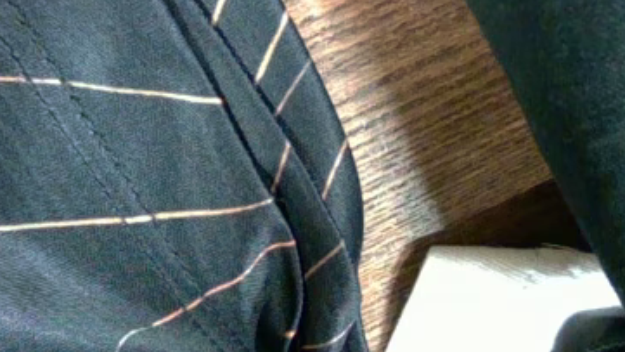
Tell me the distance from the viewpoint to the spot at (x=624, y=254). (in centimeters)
Approximately 6.7 centimeters.
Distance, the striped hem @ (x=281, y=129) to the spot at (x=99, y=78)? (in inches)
1.0 inches
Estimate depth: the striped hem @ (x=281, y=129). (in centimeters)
It's roughly 8.1 centimeters from the lens.
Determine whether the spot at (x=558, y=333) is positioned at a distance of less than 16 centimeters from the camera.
Yes.
